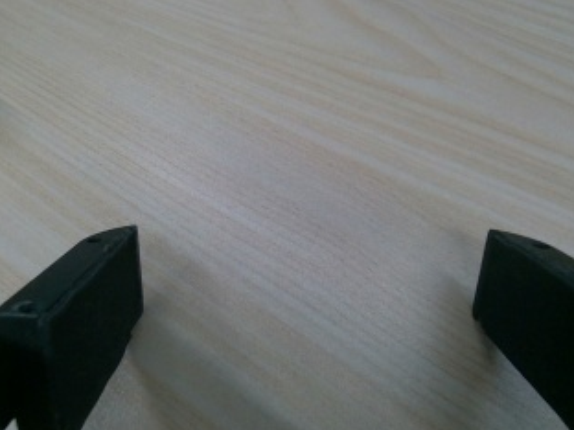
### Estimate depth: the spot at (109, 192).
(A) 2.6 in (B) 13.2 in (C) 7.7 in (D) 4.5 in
D

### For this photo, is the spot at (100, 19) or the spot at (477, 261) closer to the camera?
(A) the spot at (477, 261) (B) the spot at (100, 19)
A

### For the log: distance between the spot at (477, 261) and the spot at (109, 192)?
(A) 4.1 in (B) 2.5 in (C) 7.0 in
A

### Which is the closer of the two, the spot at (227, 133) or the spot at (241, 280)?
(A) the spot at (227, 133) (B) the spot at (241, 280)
B

